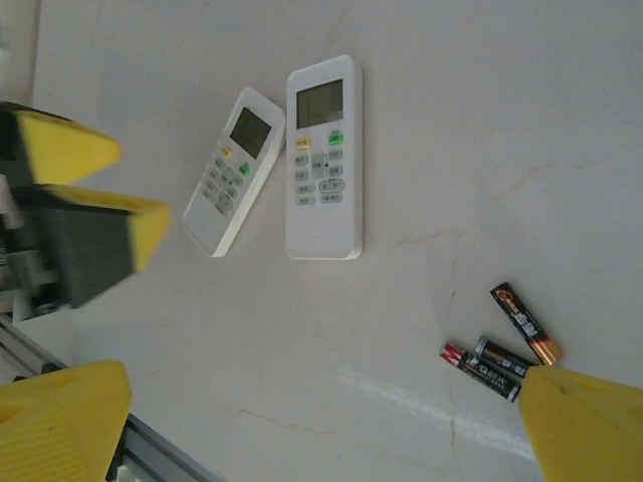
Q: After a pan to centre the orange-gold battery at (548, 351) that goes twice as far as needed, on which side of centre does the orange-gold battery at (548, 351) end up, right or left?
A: left
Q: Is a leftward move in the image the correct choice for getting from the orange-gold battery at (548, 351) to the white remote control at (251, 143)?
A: yes
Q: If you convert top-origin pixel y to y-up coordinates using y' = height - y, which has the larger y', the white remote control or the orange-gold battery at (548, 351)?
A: the white remote control
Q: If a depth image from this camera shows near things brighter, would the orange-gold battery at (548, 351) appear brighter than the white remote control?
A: yes
